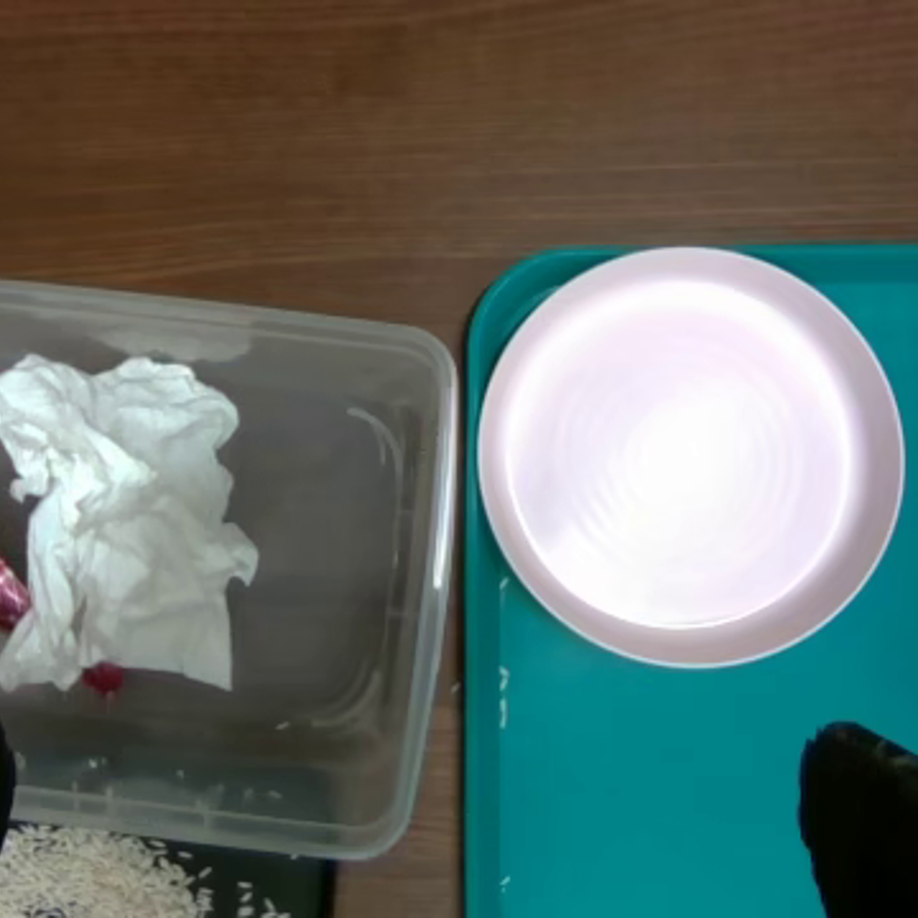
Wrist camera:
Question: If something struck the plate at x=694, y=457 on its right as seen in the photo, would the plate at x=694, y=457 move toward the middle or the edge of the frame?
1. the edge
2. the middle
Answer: 2. the middle

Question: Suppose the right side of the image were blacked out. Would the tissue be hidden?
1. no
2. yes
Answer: 1. no

